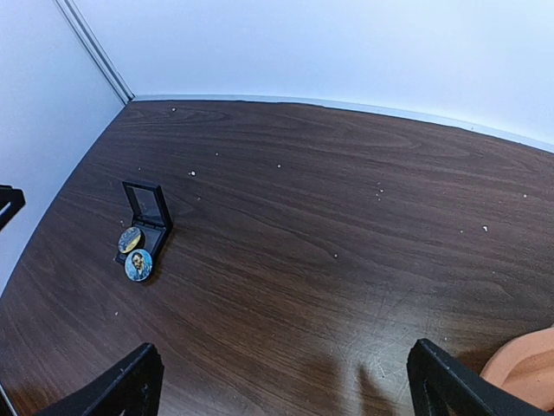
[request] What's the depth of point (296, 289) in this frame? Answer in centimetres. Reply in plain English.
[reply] About 30.5 cm.
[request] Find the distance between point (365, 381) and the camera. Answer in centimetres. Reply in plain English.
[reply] It's 23.6 cm away.
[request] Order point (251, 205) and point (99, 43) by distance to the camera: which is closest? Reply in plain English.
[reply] Looks like point (251, 205).
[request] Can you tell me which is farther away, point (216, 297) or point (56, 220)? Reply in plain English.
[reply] Point (56, 220), I'd say.
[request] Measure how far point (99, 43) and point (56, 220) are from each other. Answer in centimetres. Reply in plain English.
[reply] roughly 43.9 cm
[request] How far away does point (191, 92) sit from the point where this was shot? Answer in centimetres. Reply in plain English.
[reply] I'd estimate 59.3 cm.
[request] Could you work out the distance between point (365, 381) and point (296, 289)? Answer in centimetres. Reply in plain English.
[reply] ~12.1 cm
